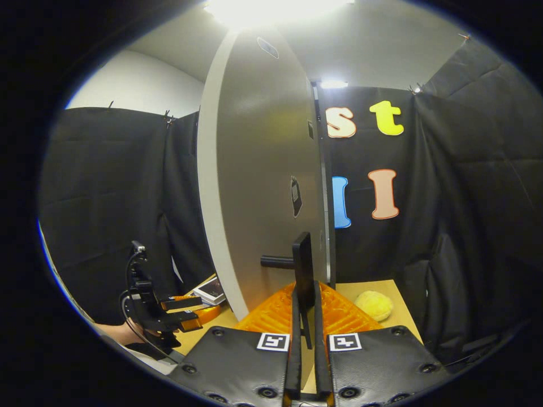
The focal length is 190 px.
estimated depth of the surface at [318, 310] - 8.5 centimeters
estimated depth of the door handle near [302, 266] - 11.2 centimeters
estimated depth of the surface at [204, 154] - 10.0 centimeters
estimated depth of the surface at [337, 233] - 92.0 centimeters
